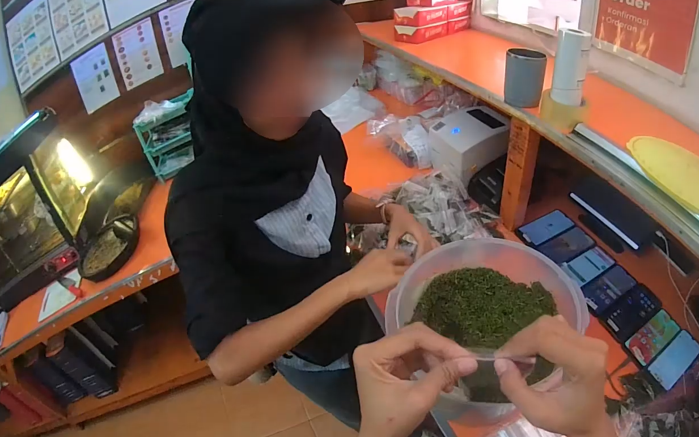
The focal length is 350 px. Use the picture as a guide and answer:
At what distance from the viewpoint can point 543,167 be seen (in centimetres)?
93.4

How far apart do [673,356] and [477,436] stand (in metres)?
0.45

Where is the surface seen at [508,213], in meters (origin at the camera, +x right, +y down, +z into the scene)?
(0.386, -0.015, 0.794)

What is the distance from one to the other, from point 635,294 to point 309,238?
0.69m

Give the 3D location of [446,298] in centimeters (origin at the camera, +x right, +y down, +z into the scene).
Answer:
(14.6, 12.3, 51.0)

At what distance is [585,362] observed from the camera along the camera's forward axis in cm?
18.8

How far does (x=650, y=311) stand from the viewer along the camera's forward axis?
0.52 metres

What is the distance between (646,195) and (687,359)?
15.45 inches

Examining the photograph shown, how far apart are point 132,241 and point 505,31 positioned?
161.4cm

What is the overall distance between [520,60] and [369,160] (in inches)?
23.50

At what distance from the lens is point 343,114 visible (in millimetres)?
1367

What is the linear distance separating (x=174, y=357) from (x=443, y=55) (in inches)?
74.75

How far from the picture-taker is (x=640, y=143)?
433mm

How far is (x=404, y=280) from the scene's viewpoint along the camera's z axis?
1.527ft

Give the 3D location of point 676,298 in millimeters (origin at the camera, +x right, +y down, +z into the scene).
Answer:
(722, 170, 510)

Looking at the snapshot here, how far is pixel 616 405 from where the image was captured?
409 millimetres

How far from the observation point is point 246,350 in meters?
0.45

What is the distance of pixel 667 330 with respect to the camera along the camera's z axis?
0.47 metres
